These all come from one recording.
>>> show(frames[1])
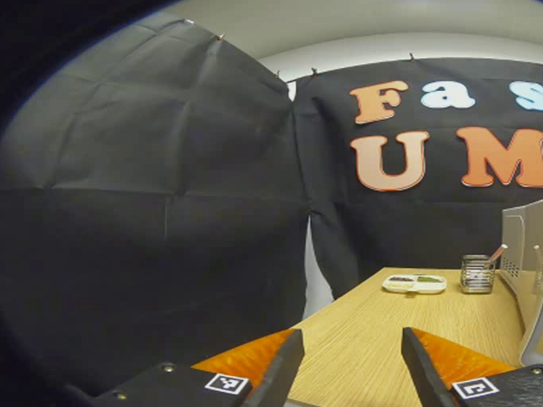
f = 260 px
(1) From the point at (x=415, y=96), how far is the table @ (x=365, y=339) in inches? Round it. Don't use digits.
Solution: forty-four inches
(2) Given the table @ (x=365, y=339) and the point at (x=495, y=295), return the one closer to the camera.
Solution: the table @ (x=365, y=339)
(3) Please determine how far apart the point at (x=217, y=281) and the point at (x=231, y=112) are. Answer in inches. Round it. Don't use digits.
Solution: twenty-eight inches
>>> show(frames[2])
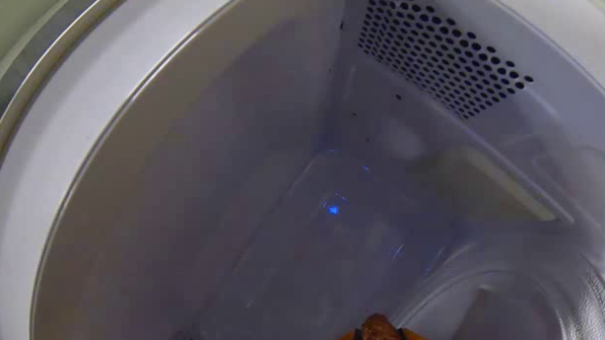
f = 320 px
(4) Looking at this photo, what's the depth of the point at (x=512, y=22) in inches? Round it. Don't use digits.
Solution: two inches
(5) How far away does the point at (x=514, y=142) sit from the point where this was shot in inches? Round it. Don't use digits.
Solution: four inches
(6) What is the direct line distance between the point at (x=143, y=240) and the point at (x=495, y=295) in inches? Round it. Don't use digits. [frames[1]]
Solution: thirty-six inches
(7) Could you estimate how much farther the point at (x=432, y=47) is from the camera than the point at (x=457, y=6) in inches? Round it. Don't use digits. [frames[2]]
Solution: one inch
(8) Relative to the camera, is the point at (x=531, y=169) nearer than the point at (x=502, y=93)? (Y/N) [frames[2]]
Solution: N
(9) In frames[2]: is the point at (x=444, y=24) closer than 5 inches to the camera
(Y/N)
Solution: Y
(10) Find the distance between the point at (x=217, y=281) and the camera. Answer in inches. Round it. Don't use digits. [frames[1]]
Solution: thirty-one inches
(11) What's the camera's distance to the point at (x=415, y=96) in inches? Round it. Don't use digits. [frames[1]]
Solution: thirty-six inches
